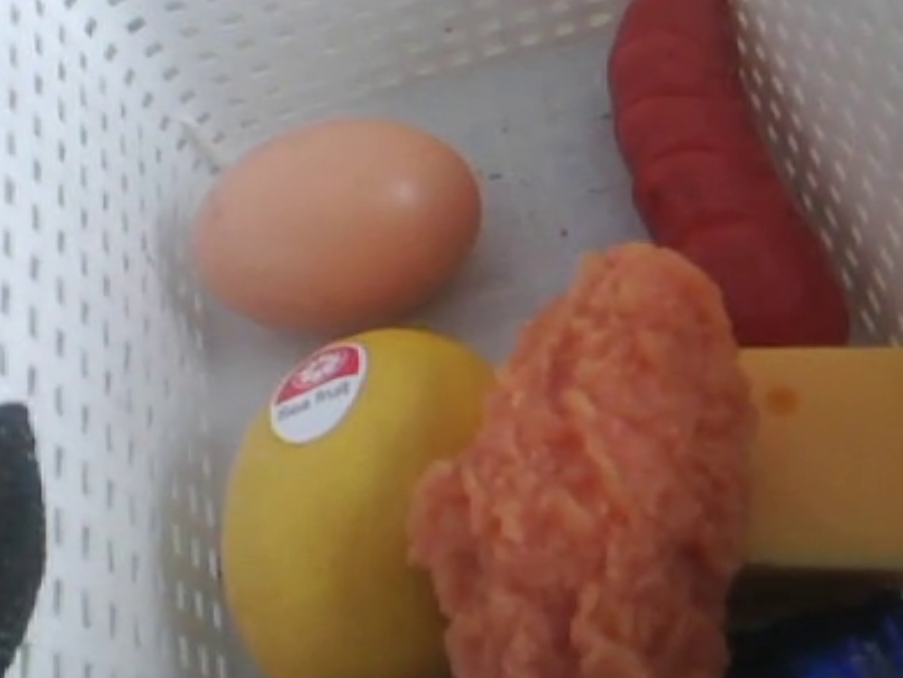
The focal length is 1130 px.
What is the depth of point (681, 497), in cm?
13.8
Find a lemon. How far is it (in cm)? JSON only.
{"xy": [338, 541], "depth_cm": 16.0}
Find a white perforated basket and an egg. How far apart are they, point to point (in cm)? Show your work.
White perforated basket: pixel (83, 152), depth ≈ 21.0 cm
Egg: pixel (338, 219), depth ≈ 21.6 cm
Gap across the image ≈ 4.8 cm
Depth gap = 21.6 − 21.0 = 0.6 cm
Straight-line distance = √(gap across the image² + depth gap²) = √(4.8² + 0.6²) = 4.8 cm
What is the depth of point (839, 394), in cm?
16.4
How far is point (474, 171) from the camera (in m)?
0.256
